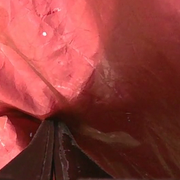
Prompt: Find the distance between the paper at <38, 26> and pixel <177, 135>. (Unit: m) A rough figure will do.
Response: Just about 0.07 m.

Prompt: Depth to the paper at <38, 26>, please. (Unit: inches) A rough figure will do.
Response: About 5 in from the camera.

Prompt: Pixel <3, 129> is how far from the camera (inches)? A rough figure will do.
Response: Pixel <3, 129> sits about 6 in away.

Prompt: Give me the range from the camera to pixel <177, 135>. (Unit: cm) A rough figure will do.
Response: Looks like 12 cm.

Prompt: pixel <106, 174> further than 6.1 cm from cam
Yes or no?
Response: yes

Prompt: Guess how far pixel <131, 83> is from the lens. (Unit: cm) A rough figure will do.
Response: 11 cm.

